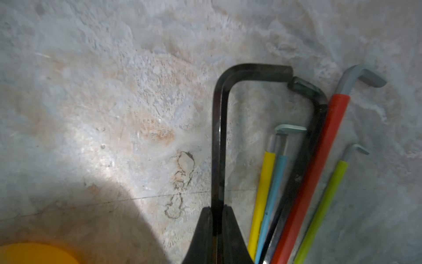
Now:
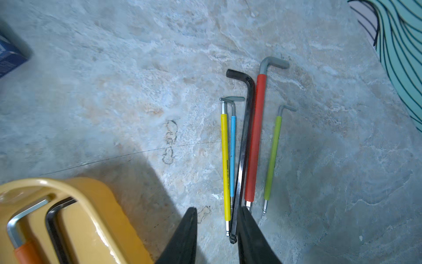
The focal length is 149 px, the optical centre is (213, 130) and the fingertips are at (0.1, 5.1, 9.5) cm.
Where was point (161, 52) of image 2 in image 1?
[183, 21]
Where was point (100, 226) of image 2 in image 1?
out of view
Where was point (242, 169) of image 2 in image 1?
[280, 231]
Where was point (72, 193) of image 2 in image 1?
out of view
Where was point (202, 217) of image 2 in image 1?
out of view
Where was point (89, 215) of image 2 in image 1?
out of view
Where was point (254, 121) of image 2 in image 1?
[312, 167]
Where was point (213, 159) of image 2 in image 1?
[240, 214]
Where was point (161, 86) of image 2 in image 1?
[176, 90]
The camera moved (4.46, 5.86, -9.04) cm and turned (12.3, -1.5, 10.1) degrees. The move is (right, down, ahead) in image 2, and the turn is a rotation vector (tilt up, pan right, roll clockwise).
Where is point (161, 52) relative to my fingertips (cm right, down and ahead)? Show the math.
Match in image 1: (183, 21)
Lens distortion: small, but non-square pixels can throw off triangulation
Estimated depth ≈ 21.0 cm
Right of the camera ≈ -7.4 cm
Down from the camera ≈ -10.3 cm
From the fingertips = (right, down, depth) − fingertips = (-7.4, -10.3, 21.0) − (0.1, 5.1, 9.5) = (-7.5, -15.4, 11.5) cm
Between the fingers? no
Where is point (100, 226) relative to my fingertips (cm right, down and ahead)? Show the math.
Match in image 1: out of view, so can't triangulate
Estimated depth ≈ 12.3 cm
Right of the camera ≈ -9.4 cm
Down from the camera ≈ 7.5 cm
From the fingertips = (right, down, depth) − fingertips = (-9.4, 7.5, 12.3) − (0.1, 5.1, 9.5) = (-9.5, 2.4, 2.8) cm
Between the fingers? no
